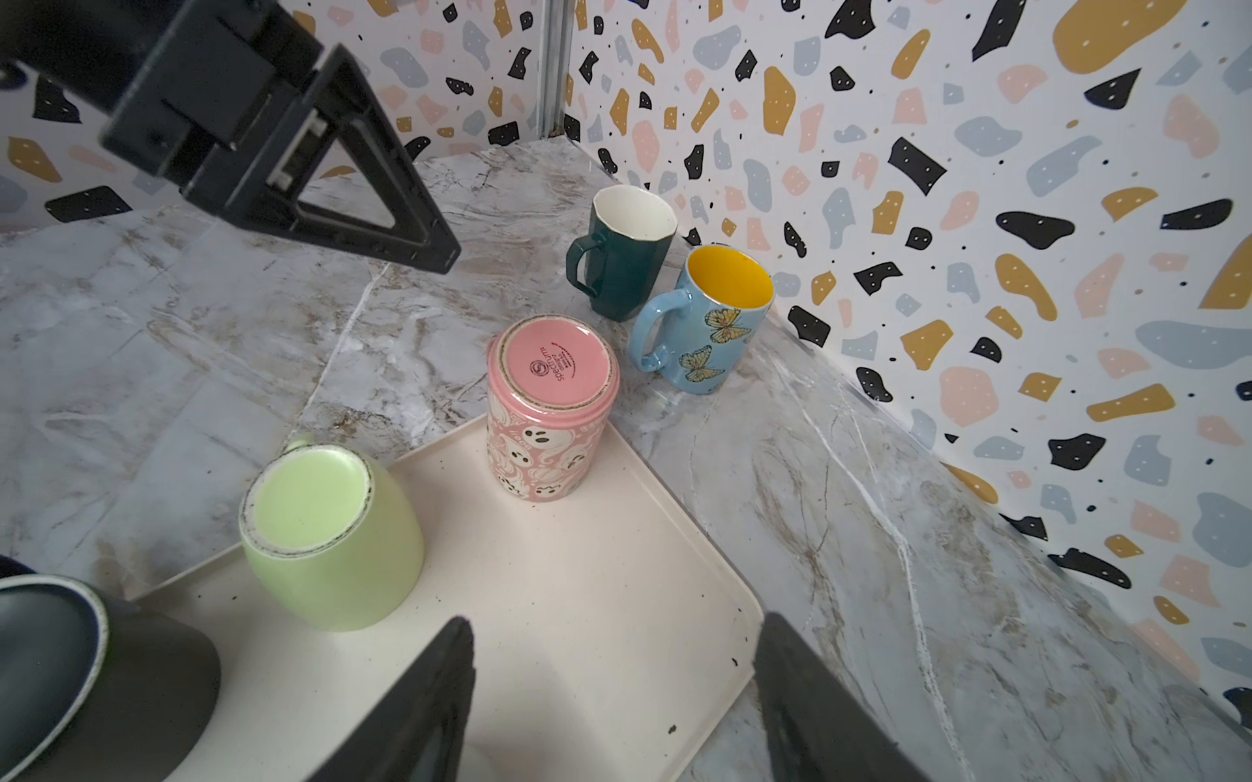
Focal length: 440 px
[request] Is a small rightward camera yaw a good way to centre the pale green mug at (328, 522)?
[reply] no
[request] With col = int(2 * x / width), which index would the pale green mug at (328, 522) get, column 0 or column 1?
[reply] column 0
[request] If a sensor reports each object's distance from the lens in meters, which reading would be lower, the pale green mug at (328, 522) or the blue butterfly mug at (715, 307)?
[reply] the pale green mug
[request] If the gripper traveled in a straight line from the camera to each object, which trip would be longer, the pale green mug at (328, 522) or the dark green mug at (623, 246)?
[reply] the dark green mug
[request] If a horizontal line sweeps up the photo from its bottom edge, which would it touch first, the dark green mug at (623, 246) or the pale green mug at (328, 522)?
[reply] the pale green mug
